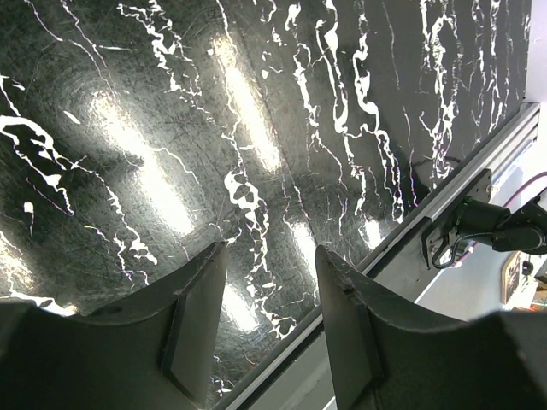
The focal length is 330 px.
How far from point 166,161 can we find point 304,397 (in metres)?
0.345

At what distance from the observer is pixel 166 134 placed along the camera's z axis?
0.233m

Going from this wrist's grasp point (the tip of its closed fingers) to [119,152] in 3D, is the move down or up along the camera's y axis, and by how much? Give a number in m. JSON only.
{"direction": "up", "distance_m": 0.056}

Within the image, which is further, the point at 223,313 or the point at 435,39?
the point at 435,39

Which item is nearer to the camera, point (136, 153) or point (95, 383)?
point (95, 383)

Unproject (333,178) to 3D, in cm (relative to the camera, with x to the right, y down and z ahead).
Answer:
(6.1, -3.1, 34.7)

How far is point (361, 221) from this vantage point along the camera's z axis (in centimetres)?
39.6

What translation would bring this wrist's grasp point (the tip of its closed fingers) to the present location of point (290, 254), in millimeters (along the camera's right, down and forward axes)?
(17, 27, 190)

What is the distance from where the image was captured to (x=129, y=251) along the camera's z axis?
23.9 centimetres

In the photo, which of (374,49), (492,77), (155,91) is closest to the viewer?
(155,91)

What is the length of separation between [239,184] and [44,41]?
0.156m

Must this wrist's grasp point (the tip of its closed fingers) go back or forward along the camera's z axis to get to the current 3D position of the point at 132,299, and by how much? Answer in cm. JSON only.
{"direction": "back", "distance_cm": 6.7}

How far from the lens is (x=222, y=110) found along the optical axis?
254 millimetres

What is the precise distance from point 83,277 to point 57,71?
131 mm

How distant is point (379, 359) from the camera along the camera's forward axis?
0.199 ft

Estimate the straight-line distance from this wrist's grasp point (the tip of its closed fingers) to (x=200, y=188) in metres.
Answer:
0.129

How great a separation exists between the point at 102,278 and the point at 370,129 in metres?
0.293

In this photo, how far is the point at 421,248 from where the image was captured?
19.67 inches

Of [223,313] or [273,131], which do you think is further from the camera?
[223,313]

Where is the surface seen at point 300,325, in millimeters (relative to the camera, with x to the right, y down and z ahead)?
(29, 135, 380)

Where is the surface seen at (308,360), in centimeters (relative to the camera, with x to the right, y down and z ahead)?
(4.0, 18.6, 40.3)

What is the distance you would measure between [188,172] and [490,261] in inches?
27.66

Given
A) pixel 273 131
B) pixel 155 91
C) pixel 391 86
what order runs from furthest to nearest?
pixel 391 86
pixel 273 131
pixel 155 91

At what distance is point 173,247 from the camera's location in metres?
0.259

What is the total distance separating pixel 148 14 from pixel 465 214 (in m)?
0.509

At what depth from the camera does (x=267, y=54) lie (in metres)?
0.264

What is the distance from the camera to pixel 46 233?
0.205 meters
